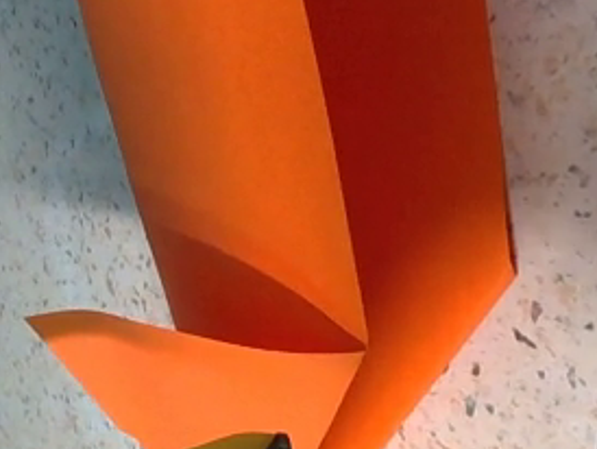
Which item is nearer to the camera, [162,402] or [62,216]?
[162,402]

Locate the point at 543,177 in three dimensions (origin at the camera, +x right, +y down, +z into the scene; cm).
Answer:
(3.3, -0.6, 11.2)

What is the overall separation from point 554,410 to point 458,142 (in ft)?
0.136

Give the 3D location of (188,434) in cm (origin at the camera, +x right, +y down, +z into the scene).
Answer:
(-1.9, 3.7, 15.9)

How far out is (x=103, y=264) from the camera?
23.1cm

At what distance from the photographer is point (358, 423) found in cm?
12.6

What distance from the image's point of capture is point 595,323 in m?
0.111

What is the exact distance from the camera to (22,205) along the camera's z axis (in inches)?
10.48

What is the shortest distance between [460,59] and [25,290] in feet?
0.671

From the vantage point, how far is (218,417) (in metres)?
0.148

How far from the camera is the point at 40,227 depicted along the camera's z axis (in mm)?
259

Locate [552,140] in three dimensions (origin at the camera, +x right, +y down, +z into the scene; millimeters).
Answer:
(34, -11, 109)

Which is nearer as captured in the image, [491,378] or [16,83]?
[491,378]

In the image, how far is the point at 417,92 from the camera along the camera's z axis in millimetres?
112

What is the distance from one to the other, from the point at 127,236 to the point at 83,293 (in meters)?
0.038

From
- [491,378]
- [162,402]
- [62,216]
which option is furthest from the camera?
[62,216]

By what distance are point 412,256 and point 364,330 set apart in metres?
0.012

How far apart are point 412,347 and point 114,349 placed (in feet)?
0.223

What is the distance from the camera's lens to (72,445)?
281mm

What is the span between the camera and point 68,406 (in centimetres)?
27.5

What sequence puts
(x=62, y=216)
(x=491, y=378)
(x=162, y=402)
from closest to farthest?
(x=491, y=378) < (x=162, y=402) < (x=62, y=216)

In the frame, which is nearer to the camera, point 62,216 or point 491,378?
point 491,378
